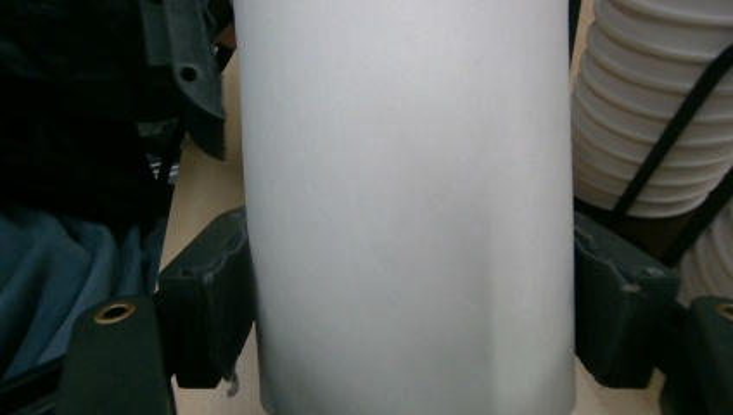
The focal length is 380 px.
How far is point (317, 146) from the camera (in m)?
0.061
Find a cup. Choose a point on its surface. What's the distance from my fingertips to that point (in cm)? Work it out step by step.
Where the fingertips would meet: pixel (395, 229), depth ≈ 11.2 cm
Cup: pixel (407, 199), depth ≈ 5.9 cm
Forward = object depth − fingertip depth = 5.9 − 11.2 = -5.3 cm
Right of the fingertips ≈ -0.2 cm
Down from the fingertips ≈ -0.8 cm
Total distance = √(forward² + right² + down²) = √((-5.3)² + (-0.2)² + (-0.8)²) = 5.4 cm
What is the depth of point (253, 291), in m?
0.078
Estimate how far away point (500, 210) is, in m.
0.062
